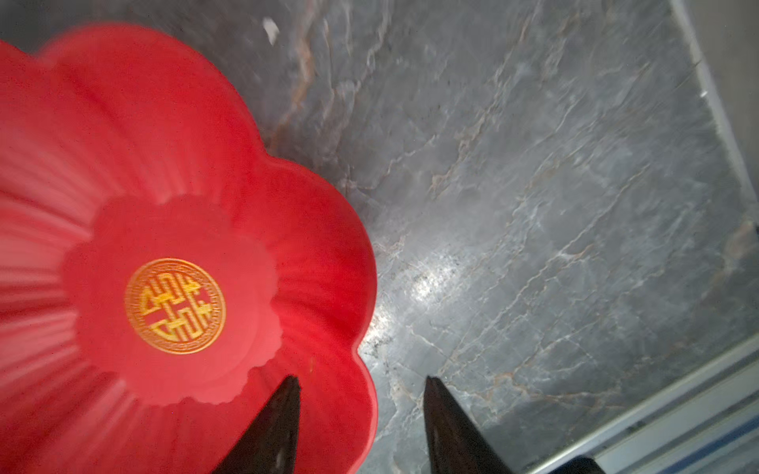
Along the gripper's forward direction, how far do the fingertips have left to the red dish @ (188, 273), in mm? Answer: 75
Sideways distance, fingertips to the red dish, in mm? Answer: left: 105
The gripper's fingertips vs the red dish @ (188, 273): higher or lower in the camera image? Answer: lower
